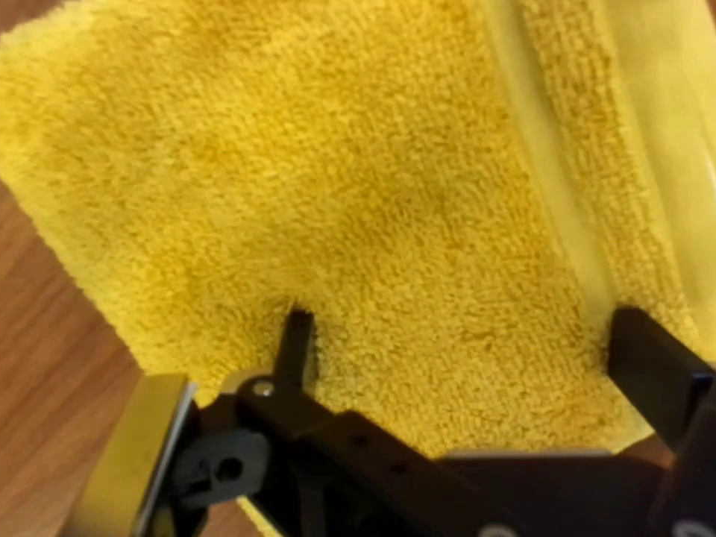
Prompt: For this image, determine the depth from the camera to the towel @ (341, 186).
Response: 15.1 cm

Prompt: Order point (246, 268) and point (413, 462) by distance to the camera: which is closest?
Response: point (413, 462)

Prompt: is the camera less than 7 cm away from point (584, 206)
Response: no

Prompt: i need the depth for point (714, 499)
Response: 7.3 cm

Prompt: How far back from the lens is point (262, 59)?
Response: 14.4 cm

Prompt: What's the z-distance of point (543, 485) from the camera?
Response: 8.7 cm

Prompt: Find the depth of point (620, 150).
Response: 14.3 cm

